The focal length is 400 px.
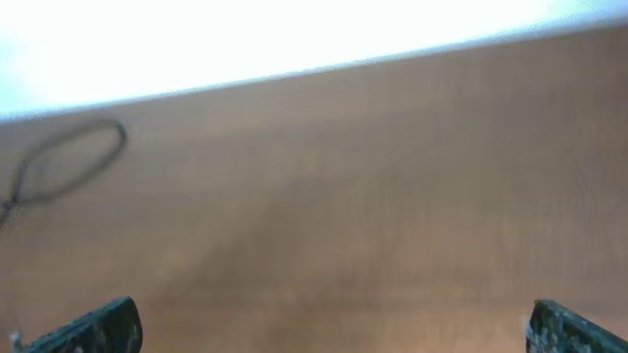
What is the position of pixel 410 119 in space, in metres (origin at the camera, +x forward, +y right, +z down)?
(0.466, 0.115, -0.067)

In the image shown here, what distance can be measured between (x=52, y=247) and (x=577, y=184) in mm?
553

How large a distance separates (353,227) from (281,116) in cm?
22.8

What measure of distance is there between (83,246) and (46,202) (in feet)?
0.434

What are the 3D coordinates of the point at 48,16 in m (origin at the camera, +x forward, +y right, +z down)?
(0.615, -0.399, -0.241)

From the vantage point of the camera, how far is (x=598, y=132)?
0.377 meters

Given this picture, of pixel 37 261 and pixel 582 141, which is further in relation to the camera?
pixel 37 261

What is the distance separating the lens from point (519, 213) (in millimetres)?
334

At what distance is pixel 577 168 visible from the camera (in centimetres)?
35.2

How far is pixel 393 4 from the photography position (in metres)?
0.542

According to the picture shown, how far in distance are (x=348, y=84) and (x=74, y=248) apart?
0.393m

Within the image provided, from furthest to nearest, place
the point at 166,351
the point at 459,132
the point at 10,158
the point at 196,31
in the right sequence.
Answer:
the point at 10,158, the point at 196,31, the point at 459,132, the point at 166,351

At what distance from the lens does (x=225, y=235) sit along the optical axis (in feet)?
1.332

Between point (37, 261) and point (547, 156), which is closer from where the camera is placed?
point (547, 156)

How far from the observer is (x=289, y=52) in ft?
2.004

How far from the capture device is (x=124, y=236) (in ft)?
1.459

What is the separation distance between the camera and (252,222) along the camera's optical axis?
1.342 feet

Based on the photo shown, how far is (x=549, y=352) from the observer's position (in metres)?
0.083

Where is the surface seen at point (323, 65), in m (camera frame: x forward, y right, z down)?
(0.616, 0.015, -0.173)

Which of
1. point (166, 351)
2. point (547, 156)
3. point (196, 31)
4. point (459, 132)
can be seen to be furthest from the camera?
point (196, 31)

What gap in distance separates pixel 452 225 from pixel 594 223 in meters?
0.113

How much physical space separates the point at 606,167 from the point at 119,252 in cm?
48.8
